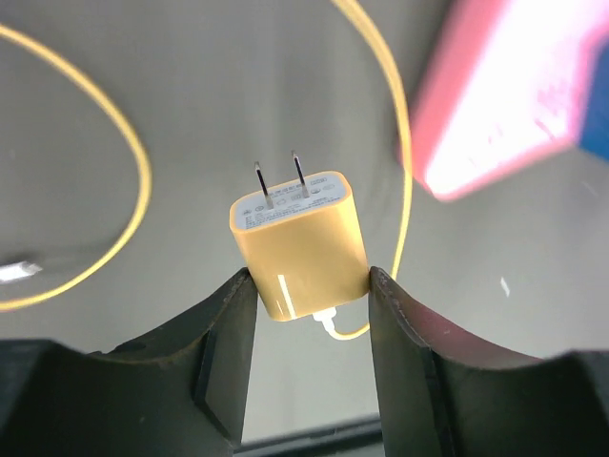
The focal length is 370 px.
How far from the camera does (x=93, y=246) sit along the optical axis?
198 millimetres

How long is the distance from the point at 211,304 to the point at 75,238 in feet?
0.43

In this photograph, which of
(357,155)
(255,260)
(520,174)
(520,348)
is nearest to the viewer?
(255,260)

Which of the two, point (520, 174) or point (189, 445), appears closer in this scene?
point (189, 445)

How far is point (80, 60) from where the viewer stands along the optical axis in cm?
16.1

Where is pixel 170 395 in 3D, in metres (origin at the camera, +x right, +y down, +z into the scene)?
(-0.022, 0.027, 0.060)

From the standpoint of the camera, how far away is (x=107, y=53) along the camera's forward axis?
16.2 centimetres

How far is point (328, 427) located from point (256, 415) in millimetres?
67

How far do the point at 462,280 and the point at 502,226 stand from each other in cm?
4.7

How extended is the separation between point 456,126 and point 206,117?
0.12 meters

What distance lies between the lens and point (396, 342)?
0.302 ft

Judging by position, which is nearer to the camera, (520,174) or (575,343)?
(520,174)

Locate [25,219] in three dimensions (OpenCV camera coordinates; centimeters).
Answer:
(-13.8, -0.4, 18.4)

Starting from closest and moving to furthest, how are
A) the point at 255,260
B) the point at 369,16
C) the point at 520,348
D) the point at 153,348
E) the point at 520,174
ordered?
the point at 153,348, the point at 255,260, the point at 369,16, the point at 520,174, the point at 520,348

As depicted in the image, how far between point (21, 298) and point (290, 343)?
6.29 inches

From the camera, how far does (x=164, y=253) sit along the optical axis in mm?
208

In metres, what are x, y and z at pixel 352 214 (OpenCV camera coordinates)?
(0.016, -0.005, 0.122)

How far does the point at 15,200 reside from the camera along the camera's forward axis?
179 mm

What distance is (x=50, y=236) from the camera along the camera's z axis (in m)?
0.19

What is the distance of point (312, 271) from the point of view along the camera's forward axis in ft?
0.42

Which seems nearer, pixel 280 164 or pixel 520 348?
pixel 280 164

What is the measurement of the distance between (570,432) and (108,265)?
0.706ft

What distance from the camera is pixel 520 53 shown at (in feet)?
0.52
